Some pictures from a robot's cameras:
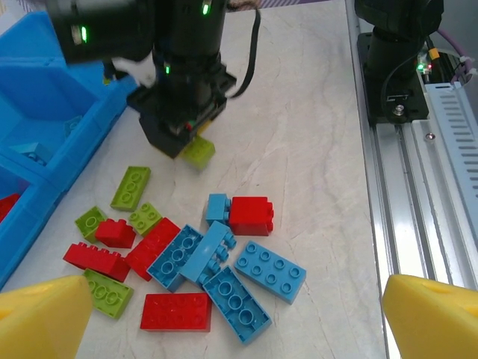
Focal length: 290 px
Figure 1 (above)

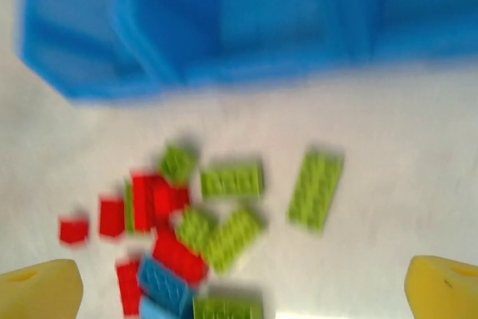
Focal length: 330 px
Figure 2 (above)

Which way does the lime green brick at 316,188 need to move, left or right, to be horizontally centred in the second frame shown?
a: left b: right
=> a
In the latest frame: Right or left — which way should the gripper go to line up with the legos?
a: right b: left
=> b
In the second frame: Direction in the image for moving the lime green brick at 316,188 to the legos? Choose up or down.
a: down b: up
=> a
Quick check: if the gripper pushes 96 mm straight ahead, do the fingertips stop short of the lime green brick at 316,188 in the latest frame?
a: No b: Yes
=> b
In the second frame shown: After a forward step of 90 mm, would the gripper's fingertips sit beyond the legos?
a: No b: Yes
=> a
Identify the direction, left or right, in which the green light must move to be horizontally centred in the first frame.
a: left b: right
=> b
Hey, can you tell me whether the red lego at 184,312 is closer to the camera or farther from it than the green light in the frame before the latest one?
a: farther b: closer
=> a
